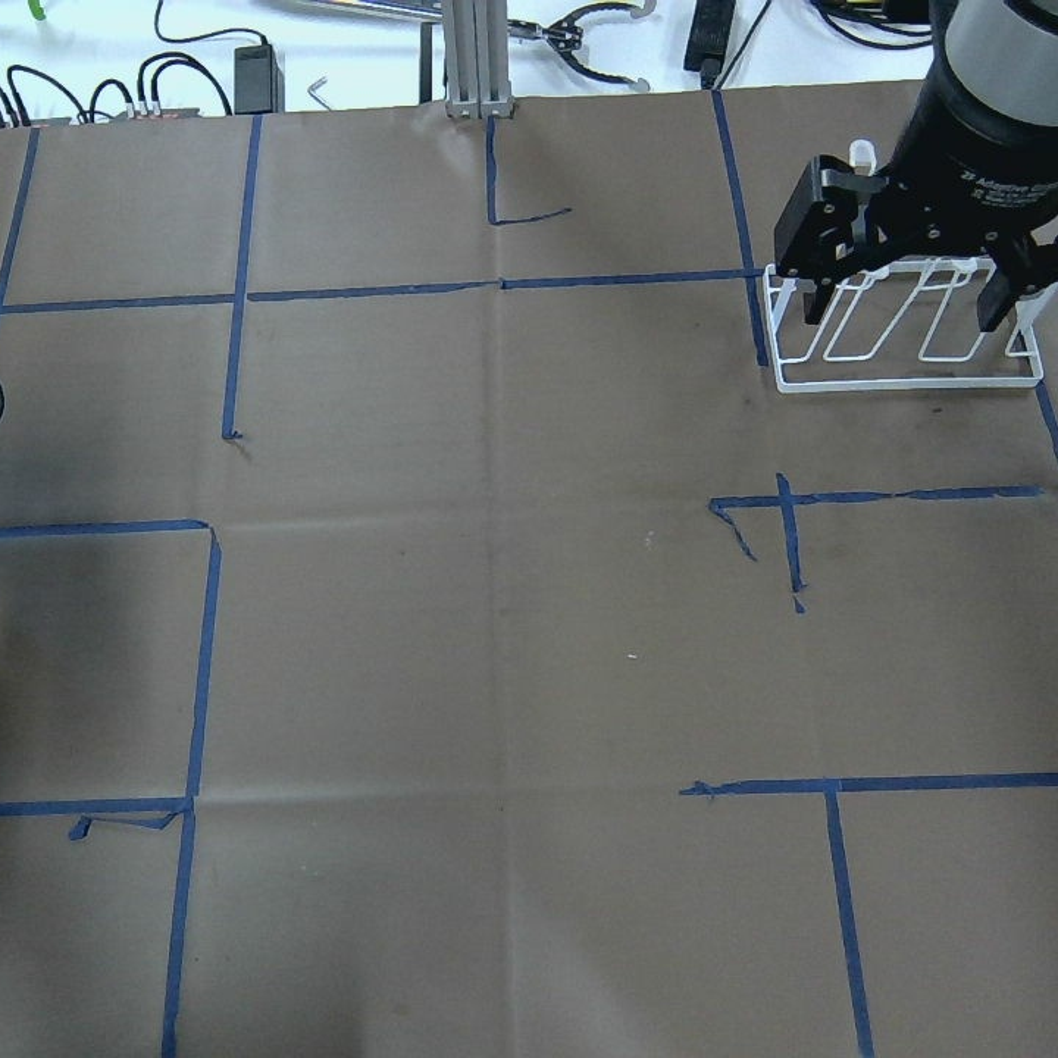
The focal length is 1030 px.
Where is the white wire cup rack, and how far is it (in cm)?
(905, 326), 93.7 cm
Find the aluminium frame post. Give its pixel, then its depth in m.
(476, 83), 1.029 m
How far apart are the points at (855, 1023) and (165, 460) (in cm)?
70.9
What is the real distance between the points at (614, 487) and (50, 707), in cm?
50.3
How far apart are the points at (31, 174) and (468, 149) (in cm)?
46.3
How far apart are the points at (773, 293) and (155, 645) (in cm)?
63.1
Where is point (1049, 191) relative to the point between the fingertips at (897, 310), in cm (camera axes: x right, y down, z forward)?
0.5, -1.9, -14.0
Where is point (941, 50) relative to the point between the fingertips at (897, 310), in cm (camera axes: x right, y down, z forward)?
-4.7, -6.9, -15.6
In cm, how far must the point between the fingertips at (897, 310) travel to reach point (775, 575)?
32.8
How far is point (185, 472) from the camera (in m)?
0.916
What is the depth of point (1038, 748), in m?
0.779
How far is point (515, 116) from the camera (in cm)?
105.6
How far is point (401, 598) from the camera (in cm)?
85.9
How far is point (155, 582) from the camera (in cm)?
87.4
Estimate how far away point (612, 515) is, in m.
0.874
